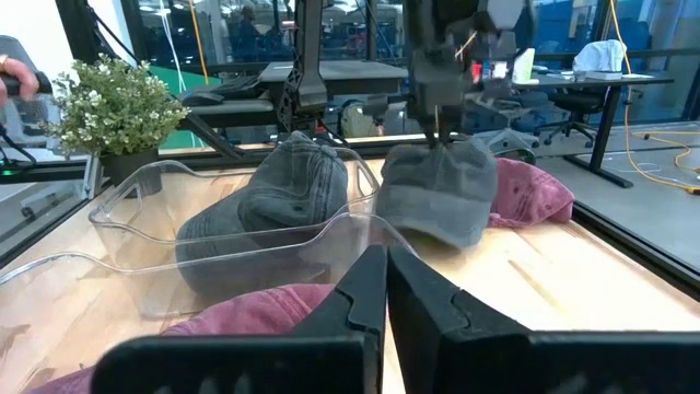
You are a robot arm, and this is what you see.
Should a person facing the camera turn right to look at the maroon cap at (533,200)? No
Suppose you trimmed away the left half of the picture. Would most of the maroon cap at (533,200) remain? Yes
